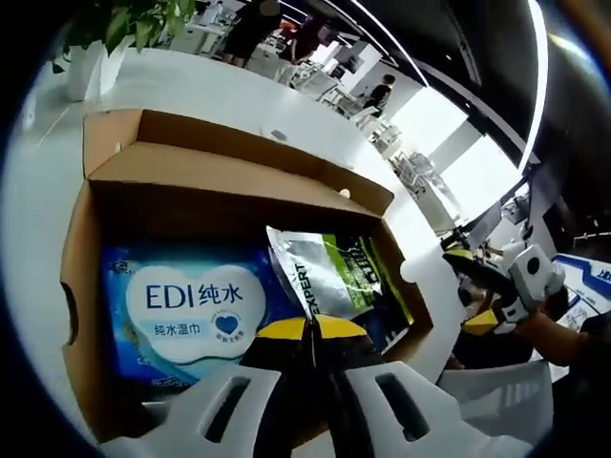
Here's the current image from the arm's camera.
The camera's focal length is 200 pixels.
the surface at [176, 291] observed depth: 115 millimeters
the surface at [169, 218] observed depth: 115 millimeters
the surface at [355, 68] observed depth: 2947 millimeters
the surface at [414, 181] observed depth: 3469 millimeters
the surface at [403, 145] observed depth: 4777 millimeters
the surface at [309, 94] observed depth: 2179 millimeters
